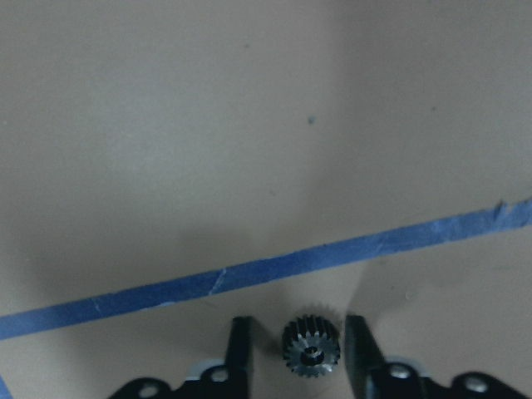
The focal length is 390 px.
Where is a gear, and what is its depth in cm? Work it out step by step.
Position in the image: (311, 348)
Edges: (311, 315), (311, 376)
Size in pixels = 376 − 315 = 61 px
Actual size ≈ 2.3 cm
Distance = focal length × actual size / size in pixels = 390 × 2.3 / 61 = 14.7 cm
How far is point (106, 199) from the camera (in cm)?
13.7
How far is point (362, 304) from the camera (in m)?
0.15
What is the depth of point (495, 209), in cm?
14.2
